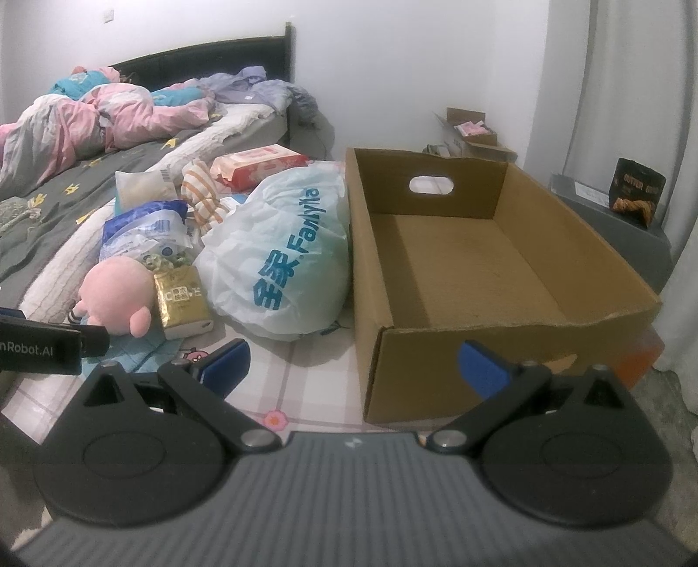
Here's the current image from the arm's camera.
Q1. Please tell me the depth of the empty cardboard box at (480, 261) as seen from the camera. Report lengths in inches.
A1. Around 17 inches.

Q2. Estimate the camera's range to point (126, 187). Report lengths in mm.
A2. Estimated at 417 millimetres.

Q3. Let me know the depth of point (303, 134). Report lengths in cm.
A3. Maybe 195 centimetres.

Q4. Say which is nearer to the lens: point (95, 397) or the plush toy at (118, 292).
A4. Point (95, 397) sits closer.

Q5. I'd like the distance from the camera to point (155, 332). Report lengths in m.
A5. Point (155, 332) sits about 0.28 metres away.

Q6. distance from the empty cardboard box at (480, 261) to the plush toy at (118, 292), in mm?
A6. 443 millimetres or so.

